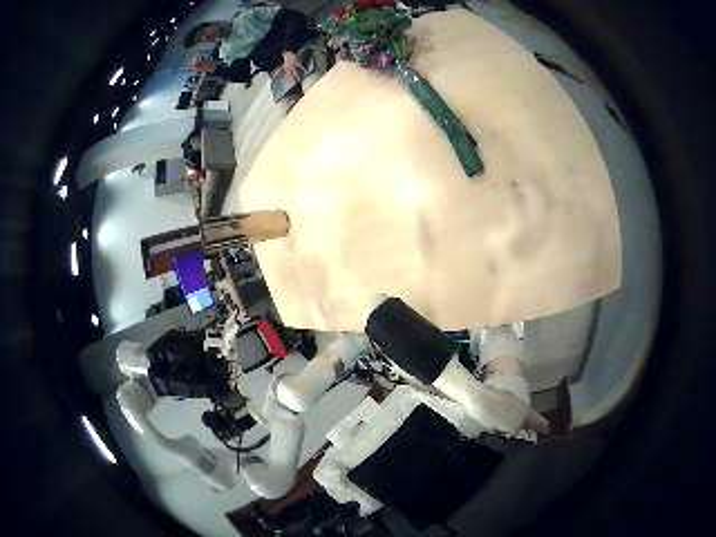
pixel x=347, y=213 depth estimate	0.42 m.
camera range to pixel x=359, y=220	0.40 m.
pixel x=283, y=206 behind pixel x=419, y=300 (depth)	0.20 m.
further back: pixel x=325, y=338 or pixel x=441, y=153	Pixel x=325, y=338.
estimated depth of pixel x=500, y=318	0.26 m.
